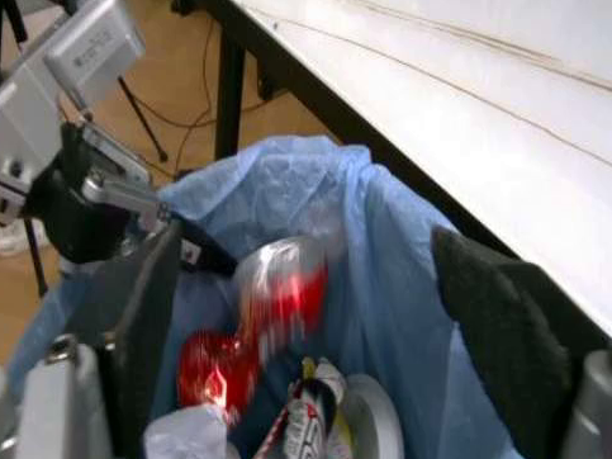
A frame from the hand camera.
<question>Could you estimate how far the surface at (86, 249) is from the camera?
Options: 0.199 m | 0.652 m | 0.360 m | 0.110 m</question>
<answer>0.199 m</answer>
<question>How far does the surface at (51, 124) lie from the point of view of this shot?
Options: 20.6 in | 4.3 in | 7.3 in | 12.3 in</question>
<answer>7.3 in</answer>
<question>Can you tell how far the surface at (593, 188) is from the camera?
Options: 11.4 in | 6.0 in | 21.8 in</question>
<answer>11.4 in</answer>
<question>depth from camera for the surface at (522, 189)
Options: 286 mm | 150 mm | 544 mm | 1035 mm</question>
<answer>286 mm</answer>
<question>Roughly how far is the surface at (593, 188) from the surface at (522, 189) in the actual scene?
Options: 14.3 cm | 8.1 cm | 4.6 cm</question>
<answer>4.6 cm</answer>
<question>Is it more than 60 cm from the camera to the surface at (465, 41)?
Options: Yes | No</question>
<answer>No</answer>
